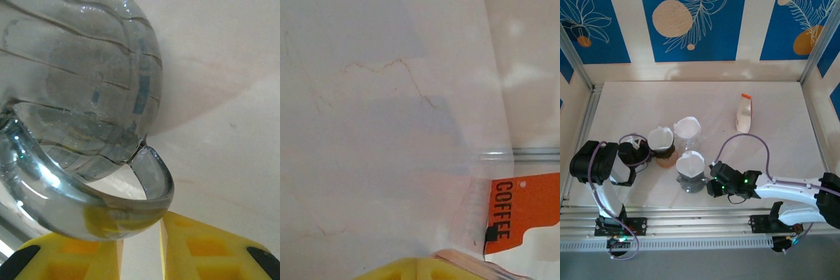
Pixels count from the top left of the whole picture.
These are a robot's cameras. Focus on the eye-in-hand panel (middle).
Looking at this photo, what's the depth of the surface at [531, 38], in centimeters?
That's 57.7 cm.
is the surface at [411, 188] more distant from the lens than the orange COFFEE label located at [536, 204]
no
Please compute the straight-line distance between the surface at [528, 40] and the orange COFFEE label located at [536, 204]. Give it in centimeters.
Approximately 27.8 cm.
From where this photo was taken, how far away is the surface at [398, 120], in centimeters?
19.9 cm or so.
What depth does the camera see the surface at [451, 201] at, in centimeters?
30.7 cm or so.
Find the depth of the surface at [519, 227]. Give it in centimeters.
Somewhere near 45.2 cm.
